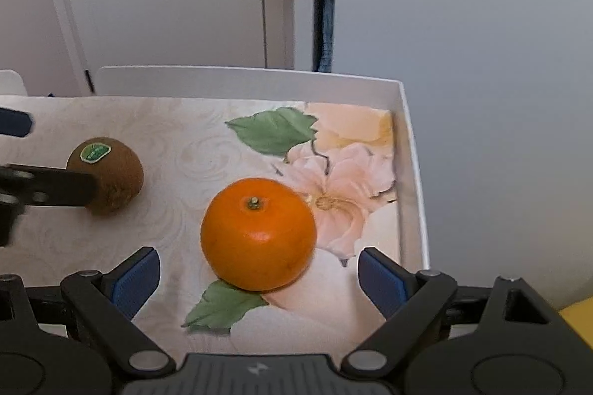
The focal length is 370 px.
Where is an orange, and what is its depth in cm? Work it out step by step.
Location: (258, 226)
Edges: (205, 213), (311, 255)
Size in the image = sqrt((311 - 205)**2 + (255 - 213)**2) = 114 px
True size ~ 5.6 cm
Depth = focal length * true size / size in the image = 370 * 5.6 / 114 = 18.2 cm
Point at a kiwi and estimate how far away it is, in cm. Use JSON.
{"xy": [106, 158], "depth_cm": 21.9}
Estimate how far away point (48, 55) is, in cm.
124.8
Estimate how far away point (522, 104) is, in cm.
32.4
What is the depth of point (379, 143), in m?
0.26
